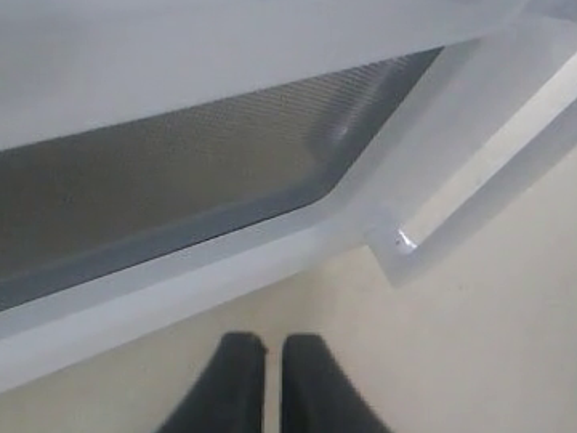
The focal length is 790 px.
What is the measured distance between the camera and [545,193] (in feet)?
1.768

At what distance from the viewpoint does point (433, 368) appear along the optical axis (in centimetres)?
43.6

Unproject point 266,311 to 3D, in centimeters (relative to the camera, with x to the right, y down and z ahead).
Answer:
(-1.1, 5.0, 41.6)

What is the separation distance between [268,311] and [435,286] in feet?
0.357

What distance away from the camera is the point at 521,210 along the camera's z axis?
0.523m

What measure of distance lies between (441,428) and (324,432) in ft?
1.162

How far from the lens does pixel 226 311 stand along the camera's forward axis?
406 millimetres

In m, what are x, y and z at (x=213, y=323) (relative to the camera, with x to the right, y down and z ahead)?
(-0.038, 0.054, 0.401)

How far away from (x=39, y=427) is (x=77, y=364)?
0.033 meters

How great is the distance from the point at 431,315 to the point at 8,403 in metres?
0.232

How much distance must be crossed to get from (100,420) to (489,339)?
0.227 m

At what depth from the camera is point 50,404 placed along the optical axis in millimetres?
355

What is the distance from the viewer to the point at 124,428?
361mm

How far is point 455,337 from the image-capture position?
0.452m

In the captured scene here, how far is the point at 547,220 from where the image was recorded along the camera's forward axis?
0.526 m

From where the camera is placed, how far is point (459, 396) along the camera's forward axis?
0.433m

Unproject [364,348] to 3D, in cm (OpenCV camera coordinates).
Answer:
(4.1, 7.1, 42.7)
